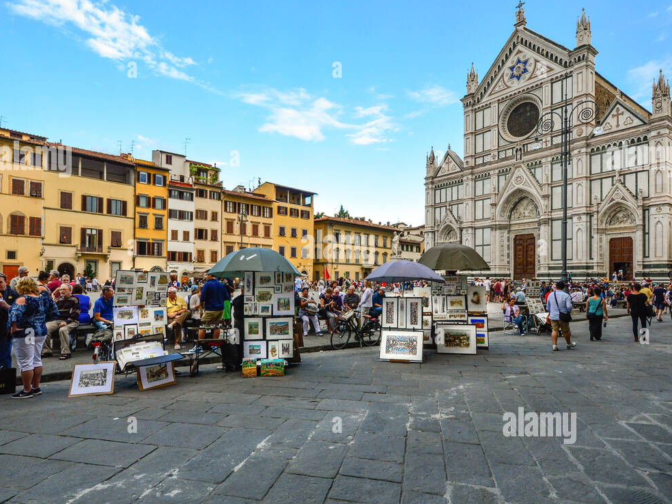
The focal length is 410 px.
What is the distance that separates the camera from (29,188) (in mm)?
28415

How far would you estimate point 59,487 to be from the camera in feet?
9.73

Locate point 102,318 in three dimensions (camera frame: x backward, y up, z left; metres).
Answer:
(-8.21, -1.37, 4.72)

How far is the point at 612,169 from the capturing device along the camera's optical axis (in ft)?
101

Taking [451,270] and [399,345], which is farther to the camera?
[451,270]

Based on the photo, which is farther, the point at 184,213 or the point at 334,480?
the point at 184,213

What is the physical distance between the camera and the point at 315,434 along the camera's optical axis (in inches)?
162

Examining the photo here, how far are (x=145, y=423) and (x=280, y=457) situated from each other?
6.32 ft

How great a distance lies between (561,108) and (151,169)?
3392 cm

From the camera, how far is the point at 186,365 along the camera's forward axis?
821 cm

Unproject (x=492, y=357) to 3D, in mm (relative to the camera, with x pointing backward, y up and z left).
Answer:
(-9058, -2406, -3550)

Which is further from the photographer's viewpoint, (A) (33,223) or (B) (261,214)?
(B) (261,214)

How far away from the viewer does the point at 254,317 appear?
302 inches

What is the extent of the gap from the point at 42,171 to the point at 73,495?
33039mm

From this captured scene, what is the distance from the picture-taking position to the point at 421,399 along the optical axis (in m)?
5.48

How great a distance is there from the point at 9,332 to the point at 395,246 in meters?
25.4

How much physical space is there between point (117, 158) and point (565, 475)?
3610 cm

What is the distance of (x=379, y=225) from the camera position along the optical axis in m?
52.6

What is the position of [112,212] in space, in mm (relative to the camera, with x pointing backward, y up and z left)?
(-32060, 2956, 17374)

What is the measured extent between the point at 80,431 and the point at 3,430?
83 centimetres

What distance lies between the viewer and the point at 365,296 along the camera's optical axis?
503 inches

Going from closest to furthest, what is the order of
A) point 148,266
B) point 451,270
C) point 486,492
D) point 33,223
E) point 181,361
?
point 486,492 < point 181,361 < point 451,270 < point 33,223 < point 148,266

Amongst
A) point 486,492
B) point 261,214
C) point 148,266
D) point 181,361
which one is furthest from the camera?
point 261,214
